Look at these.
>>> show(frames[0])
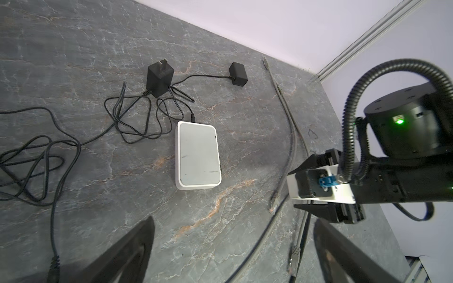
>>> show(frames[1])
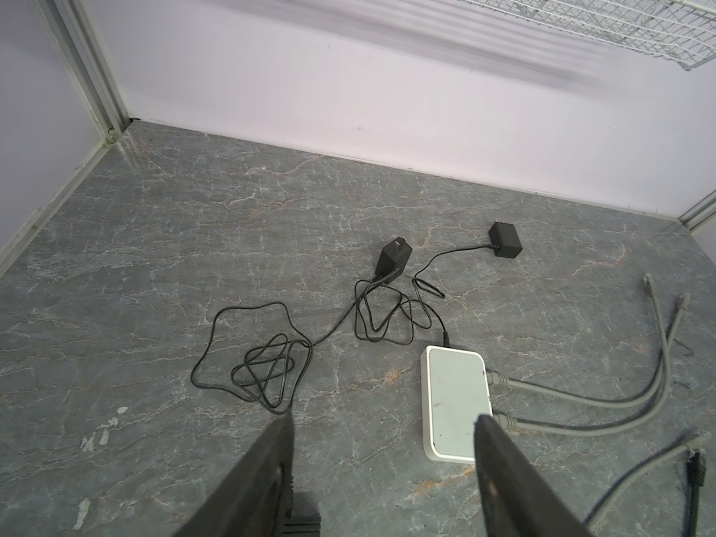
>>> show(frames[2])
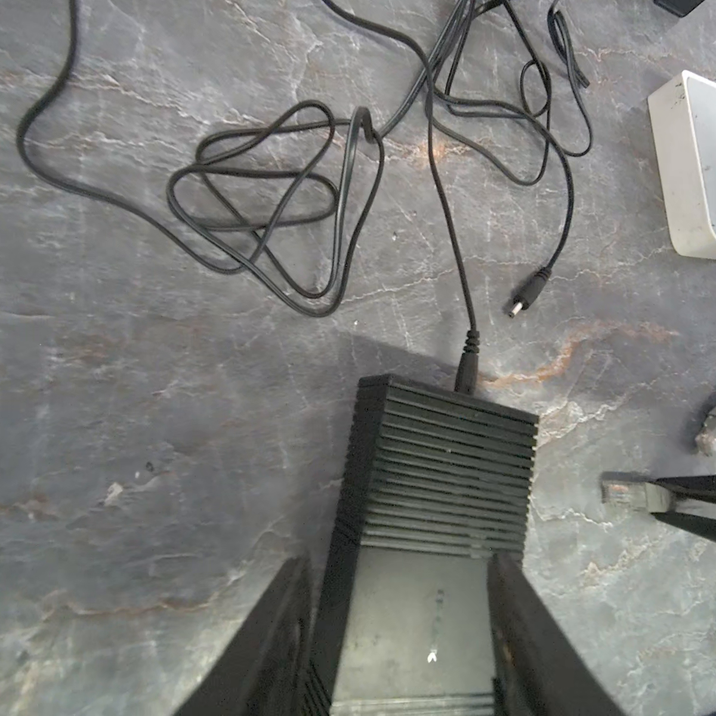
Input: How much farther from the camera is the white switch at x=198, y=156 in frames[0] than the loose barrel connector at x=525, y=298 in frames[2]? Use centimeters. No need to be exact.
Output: 7
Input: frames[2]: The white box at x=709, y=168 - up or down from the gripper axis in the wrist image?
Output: up
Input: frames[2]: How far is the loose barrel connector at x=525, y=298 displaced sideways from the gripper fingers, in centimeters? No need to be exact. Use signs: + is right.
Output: 7
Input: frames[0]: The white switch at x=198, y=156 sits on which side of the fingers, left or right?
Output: left
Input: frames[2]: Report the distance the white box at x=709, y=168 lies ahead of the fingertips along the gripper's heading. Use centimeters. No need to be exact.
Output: 20
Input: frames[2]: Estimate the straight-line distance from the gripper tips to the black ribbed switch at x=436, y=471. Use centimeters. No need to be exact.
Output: 5
